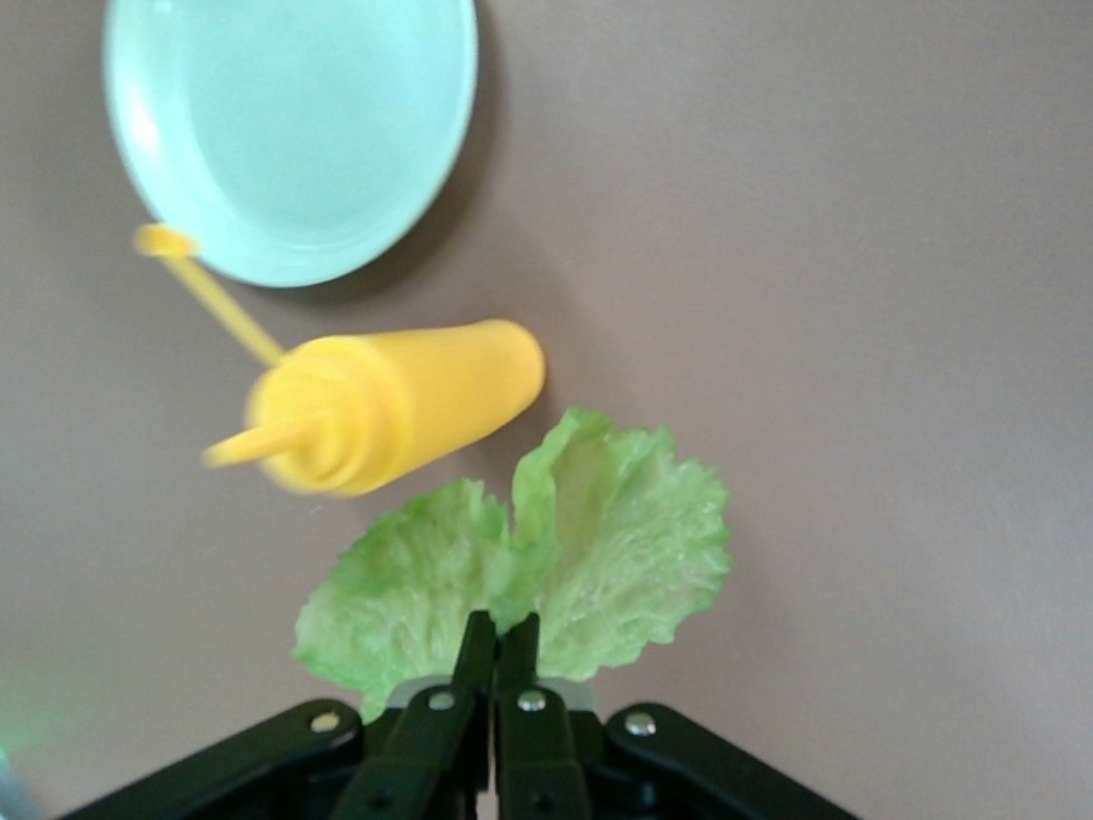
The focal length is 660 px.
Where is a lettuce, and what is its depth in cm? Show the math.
Location: (612, 550)
Edges: (339, 684), (712, 473)
Size in the image = sqrt((712 - 339)^2 + (684 - 473)^2) = 429 px
Real size: about 11.3 cm
Depth = focal length * real size / size in the image = 660 * 11.3 / 429 = 17.4 cm
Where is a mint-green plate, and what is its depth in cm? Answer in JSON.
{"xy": [291, 132], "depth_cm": 32.7}
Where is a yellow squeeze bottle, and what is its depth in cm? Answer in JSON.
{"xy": [347, 410], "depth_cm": 17.7}
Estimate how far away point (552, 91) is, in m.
0.293
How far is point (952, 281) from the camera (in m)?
0.261
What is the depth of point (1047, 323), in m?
0.254
